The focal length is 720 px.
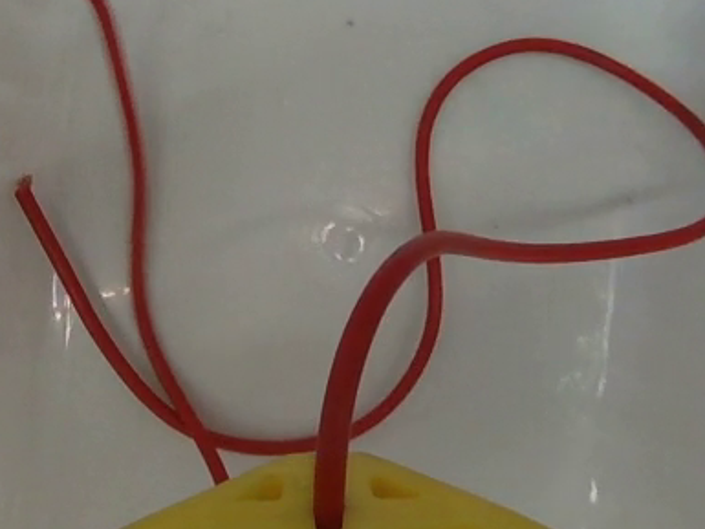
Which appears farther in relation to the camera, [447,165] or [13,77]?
[447,165]

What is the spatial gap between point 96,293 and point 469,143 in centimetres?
8.8

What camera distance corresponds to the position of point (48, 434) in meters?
0.152

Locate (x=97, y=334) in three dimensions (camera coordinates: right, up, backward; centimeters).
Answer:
(-5.4, -1.5, -15.2)

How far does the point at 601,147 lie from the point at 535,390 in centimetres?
5.8

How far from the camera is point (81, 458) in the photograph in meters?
0.154

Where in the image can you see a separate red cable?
(533, 48)

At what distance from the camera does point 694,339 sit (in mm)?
158

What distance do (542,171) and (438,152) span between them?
2.5 centimetres

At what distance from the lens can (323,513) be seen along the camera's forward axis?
75mm

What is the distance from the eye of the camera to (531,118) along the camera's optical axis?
0.164 m

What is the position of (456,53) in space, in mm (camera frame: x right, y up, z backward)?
(23, 47, -160)

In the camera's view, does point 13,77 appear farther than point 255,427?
No

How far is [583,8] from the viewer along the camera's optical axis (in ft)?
0.536

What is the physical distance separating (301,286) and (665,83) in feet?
0.311

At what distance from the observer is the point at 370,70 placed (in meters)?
0.158

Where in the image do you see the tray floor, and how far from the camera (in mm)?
(605, 379), 170 mm

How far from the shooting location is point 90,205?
15.0 centimetres
